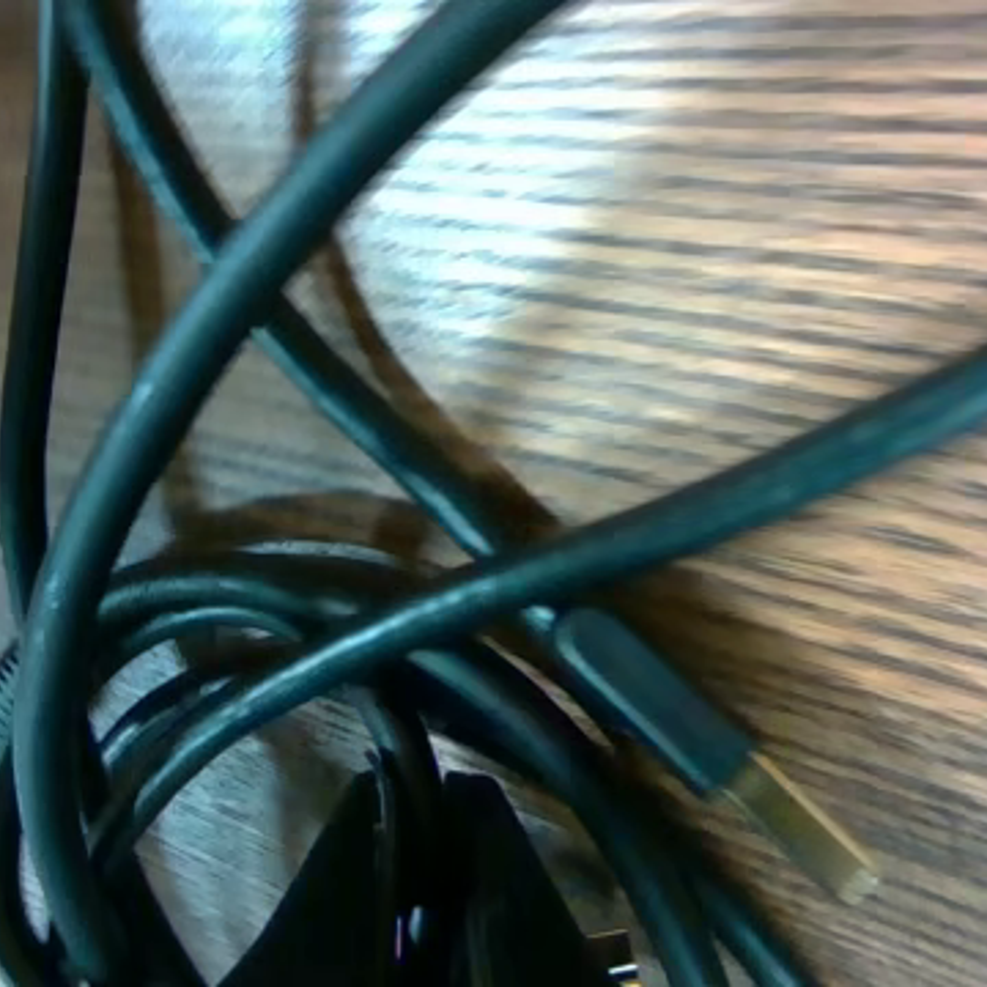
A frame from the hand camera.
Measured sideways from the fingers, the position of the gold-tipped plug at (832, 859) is 39 mm to the right.
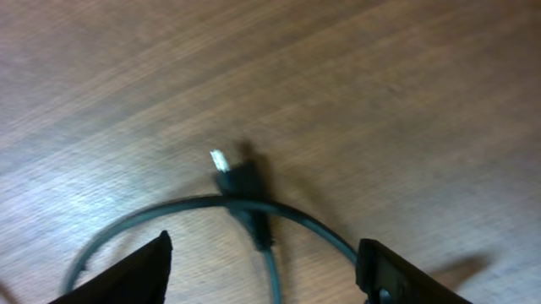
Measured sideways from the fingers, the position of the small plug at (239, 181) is 14 mm to the left.
